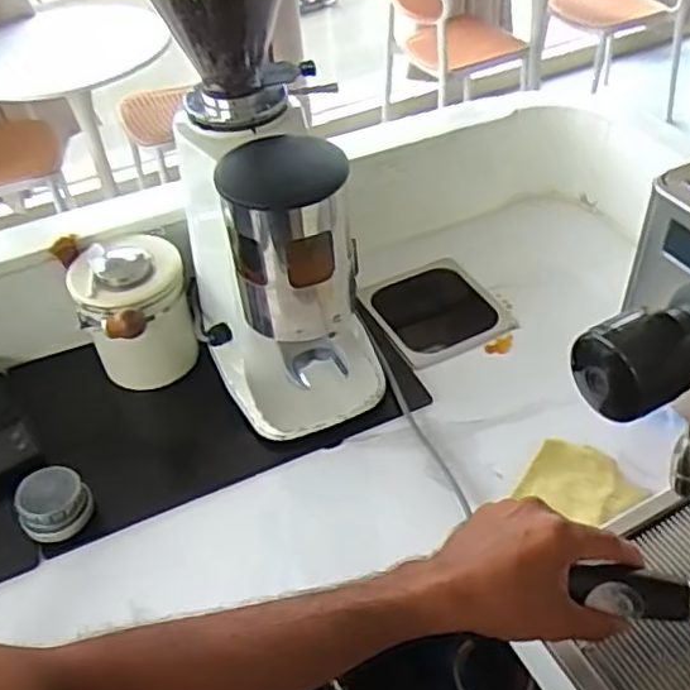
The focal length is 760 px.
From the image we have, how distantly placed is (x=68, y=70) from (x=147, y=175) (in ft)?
1.708

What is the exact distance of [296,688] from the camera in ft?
1.452

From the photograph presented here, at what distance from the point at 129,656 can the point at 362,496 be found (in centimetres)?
40.0

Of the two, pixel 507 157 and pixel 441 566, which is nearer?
pixel 441 566

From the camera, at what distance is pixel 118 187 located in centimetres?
225.5

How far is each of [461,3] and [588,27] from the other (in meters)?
0.502

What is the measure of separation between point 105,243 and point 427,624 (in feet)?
1.920

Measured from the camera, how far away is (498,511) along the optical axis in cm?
49.4

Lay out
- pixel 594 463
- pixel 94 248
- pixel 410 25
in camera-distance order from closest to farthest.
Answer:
pixel 594 463
pixel 94 248
pixel 410 25

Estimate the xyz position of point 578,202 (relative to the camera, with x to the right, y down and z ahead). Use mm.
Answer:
(345, -210, 1110)

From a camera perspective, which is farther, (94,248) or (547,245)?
(547,245)

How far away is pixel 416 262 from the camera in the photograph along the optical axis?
1043mm

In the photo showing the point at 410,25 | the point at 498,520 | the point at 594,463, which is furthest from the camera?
the point at 410,25

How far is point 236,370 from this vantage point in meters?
0.851

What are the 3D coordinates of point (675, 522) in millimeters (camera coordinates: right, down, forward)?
(278, 149, 629)

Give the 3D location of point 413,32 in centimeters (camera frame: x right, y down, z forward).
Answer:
(20.1, -90.8, 219.2)

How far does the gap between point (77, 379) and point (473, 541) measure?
0.601m

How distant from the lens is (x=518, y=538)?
46.7 cm

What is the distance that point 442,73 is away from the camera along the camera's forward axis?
2.306 metres

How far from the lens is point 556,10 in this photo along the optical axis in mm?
2459

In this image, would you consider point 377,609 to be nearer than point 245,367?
Yes

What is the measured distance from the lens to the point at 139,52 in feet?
5.322

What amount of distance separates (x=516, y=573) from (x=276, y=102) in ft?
1.600
